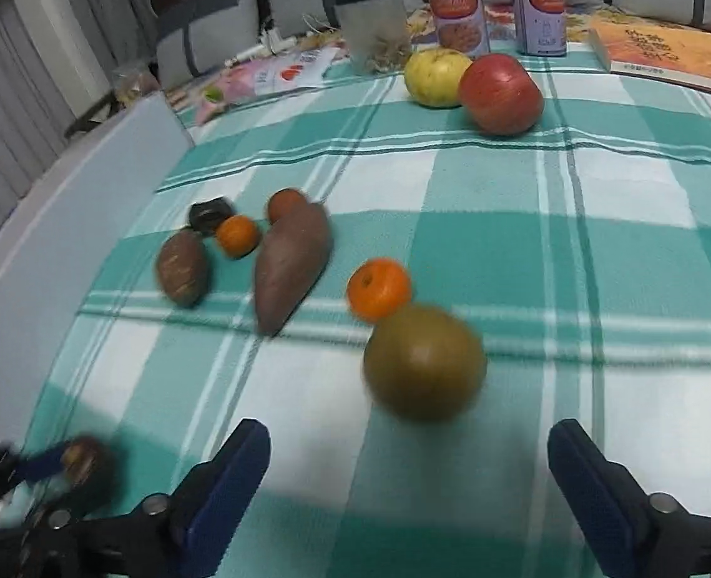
Question: Which one is deeper in the image, the spot at (312, 188) or the spot at (452, 207)?
Answer: The spot at (312, 188)

Question: Give the depth of the spot at (444, 93) relative to the camera.
Answer: 304 millimetres

Question: Depth reading at the spot at (213, 356)?
Answer: 218 millimetres

Question: camera to the spot at (329, 351) distance pls
Answer: 194 millimetres

Question: Which is the more distant of the spot at (507, 182) and the spot at (492, 399)?
Answer: The spot at (507, 182)

Question: Please estimate how far the spot at (444, 93) lies from the spot at (213, 356).
Answer: 279 millimetres

Question: What's the straight distance from the spot at (329, 351) over to the spot at (507, 182)?
Answer: 156 millimetres

